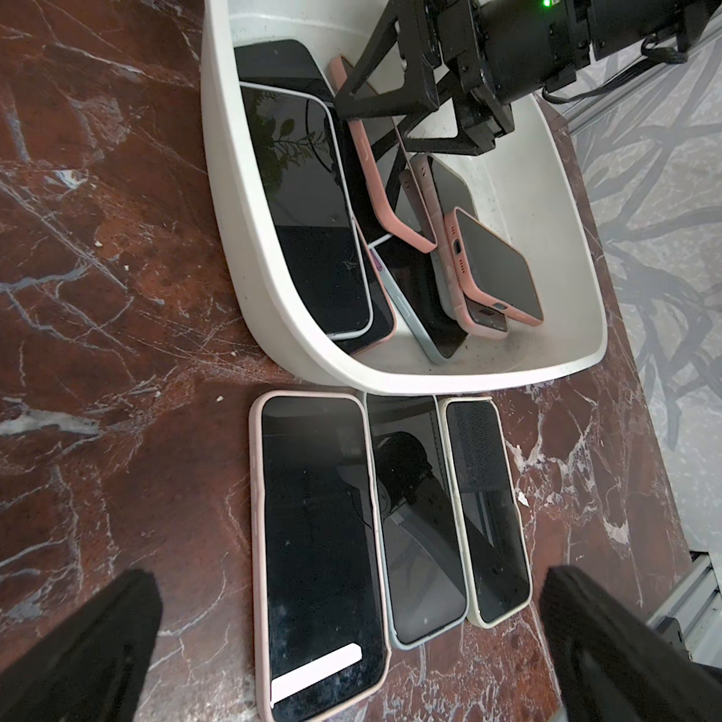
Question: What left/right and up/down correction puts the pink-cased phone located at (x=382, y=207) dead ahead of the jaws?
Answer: Shift it 0.023 metres to the right and 0.051 metres up.

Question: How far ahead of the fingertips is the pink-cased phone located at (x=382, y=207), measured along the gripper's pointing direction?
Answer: 0.217 metres more.

